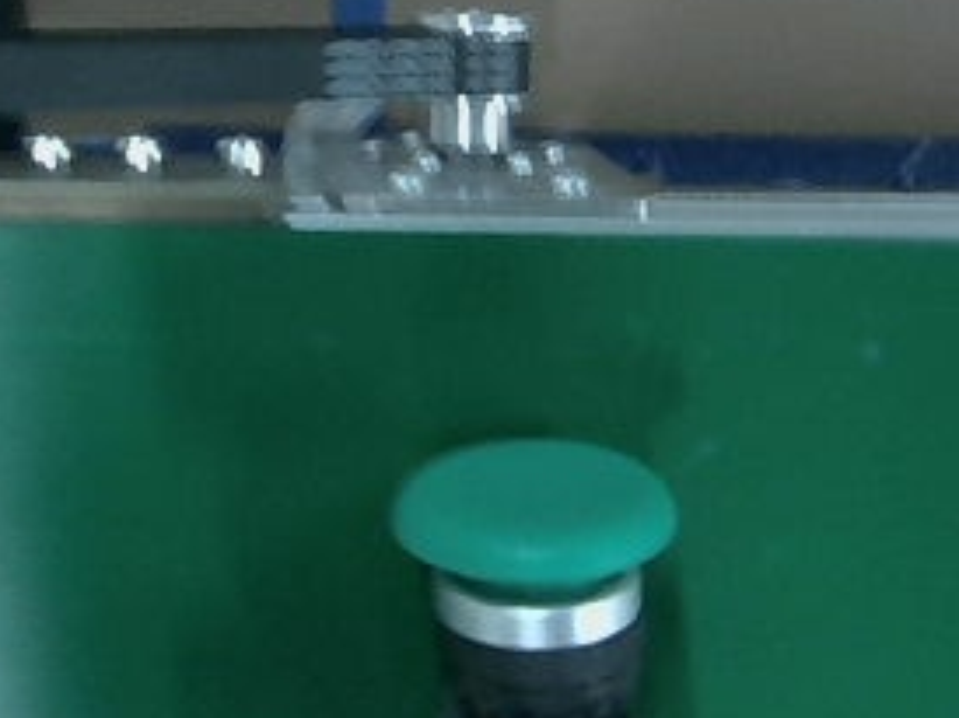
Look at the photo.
What's the depth to the green-capped button in m? Round it. Tell me briefly. Close to 0.24 meters.
Looking at the picture, what's the actual width of the green-capped button in m? Round it. Tell me briefly. Looks like 0.02 meters.
The green-capped button, length end to end in m? Round it. Tell me briefly. Estimated 0.04 meters.
